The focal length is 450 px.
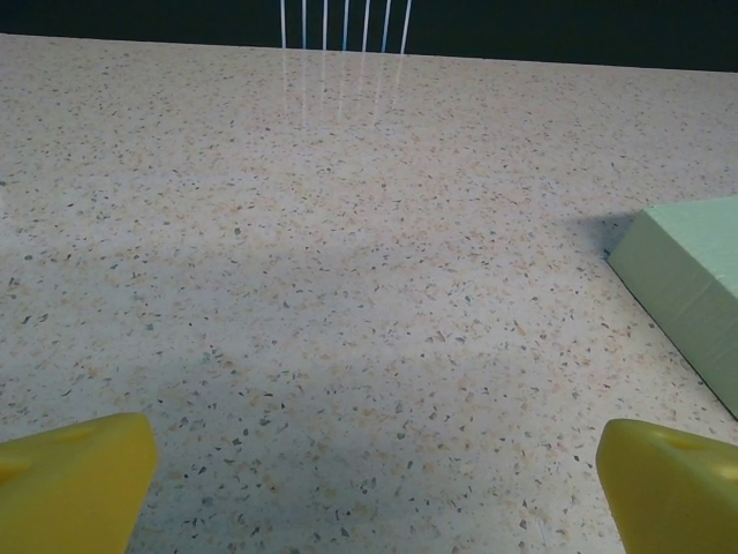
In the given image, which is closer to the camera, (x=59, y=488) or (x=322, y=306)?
(x=59, y=488)

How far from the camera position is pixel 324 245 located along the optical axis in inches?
9.55

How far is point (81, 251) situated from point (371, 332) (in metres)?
0.15

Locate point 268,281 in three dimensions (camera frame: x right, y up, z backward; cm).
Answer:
(-5.0, -0.2, -22.2)

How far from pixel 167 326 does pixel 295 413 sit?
0.235 feet

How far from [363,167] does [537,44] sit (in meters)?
0.27

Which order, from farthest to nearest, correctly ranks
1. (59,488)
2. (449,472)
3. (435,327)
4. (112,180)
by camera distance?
(112,180) → (435,327) → (449,472) → (59,488)

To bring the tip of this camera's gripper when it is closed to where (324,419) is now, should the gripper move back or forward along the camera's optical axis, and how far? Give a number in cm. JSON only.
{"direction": "forward", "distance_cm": 8.4}

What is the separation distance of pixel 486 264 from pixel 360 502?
0.14m

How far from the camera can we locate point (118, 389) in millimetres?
177

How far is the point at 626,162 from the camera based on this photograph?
1.094 feet

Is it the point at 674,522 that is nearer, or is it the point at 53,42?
the point at 674,522

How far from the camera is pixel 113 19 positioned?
37.7 centimetres

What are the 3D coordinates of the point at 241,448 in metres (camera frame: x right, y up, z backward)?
(-0.047, -0.064, -0.167)

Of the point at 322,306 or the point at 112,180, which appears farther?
the point at 112,180

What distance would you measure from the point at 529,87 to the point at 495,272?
247 mm

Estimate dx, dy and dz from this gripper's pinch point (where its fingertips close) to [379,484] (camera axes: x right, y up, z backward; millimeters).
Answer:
(3, -41, -70)

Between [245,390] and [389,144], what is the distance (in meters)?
0.20

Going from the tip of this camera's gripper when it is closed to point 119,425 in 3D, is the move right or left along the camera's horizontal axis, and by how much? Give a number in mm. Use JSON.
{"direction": "left", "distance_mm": 48}

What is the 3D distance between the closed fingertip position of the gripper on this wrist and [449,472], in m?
0.09

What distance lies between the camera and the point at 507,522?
15.8 cm

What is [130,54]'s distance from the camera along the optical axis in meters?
0.37

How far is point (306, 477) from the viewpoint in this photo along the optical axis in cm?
16.2

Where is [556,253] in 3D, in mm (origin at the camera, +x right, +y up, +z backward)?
(108, 13, -257)

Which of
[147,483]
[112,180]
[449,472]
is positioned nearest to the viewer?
[147,483]

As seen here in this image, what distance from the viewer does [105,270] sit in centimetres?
21.6

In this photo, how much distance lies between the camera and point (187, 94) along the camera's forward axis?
335 mm
